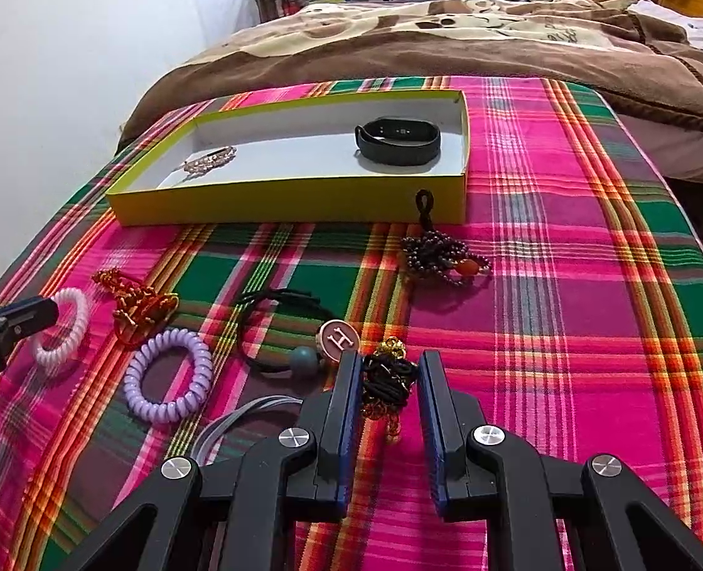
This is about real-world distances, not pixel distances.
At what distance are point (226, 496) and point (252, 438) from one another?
8.5 cm

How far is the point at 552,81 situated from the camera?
1.196 ft

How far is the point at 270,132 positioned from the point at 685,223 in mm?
359

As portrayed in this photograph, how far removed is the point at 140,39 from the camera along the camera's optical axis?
1.38m

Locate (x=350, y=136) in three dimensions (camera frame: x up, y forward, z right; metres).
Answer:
(0.128, 0.316, -0.002)

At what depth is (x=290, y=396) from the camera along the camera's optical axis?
0.15 metres

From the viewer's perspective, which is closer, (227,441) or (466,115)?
(227,441)

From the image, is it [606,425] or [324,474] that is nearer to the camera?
[324,474]

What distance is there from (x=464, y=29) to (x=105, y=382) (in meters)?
1.05

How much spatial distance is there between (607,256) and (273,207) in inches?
7.82

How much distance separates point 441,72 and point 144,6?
167.0 cm

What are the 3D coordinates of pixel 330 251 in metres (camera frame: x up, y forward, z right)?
(0.019, 0.217, -0.012)

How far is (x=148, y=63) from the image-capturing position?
147.4 cm

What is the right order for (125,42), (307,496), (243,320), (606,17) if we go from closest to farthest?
(307,496) < (243,320) < (606,17) < (125,42)

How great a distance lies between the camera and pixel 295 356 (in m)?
0.16

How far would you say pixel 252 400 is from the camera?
0.16 m

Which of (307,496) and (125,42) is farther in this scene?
(125,42)

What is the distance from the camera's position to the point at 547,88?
35.2 centimetres

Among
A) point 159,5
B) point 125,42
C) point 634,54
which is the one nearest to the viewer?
point 634,54

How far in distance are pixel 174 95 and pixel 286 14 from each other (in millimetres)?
2087

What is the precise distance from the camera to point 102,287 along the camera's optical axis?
0.24m

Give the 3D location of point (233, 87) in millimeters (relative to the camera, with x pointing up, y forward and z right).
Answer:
(437, 758, -273)

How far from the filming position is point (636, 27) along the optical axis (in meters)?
0.79
